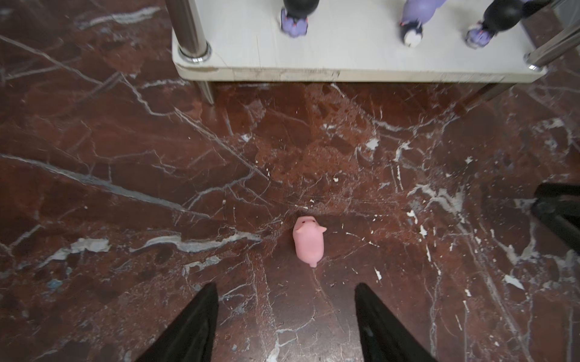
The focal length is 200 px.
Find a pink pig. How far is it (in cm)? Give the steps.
Location: (307, 234)
Edge pixels: (293, 239), (323, 243)
Span in the image = sqrt((323 - 293)**2 + (243 - 239)**2) = 30 px
Physical span ~ 3.0 cm
Distance from the camera = focal length * physical span / span in the image = 200 * 3.0 / 30 = 20.0 cm
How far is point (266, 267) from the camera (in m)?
0.21
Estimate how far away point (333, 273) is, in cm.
22.5
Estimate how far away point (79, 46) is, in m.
0.25
